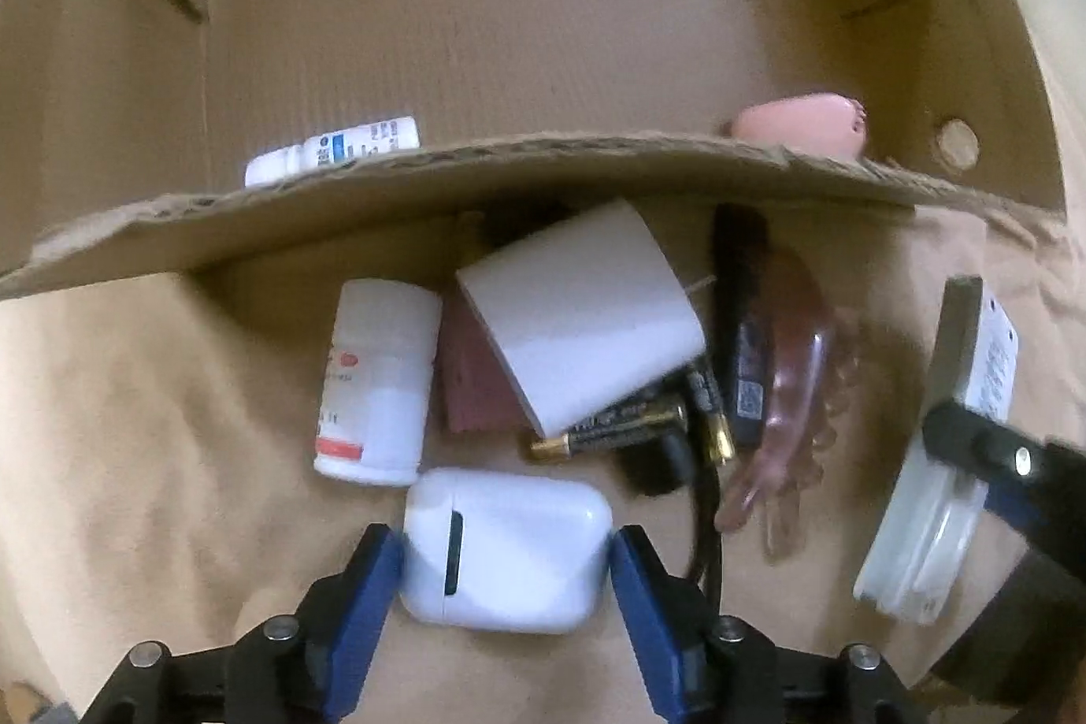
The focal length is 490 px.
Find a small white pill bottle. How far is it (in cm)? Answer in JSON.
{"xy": [376, 391], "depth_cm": 11.7}
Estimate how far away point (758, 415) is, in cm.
14.2
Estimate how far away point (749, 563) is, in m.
0.146
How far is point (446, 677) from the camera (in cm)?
13.5
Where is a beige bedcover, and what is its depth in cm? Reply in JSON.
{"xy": [145, 416], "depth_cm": 12.8}
